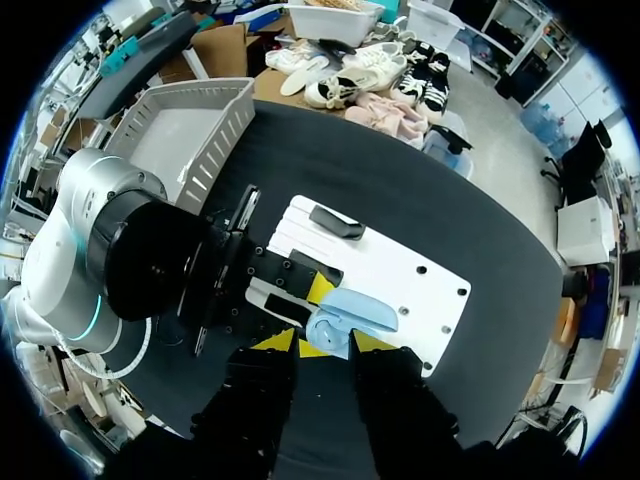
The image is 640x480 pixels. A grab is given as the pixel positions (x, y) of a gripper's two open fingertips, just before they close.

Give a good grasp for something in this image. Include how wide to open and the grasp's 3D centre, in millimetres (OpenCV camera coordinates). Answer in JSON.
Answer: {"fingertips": [[328, 241], [342, 213]], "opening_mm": 42, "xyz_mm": [14, -30, 268]}

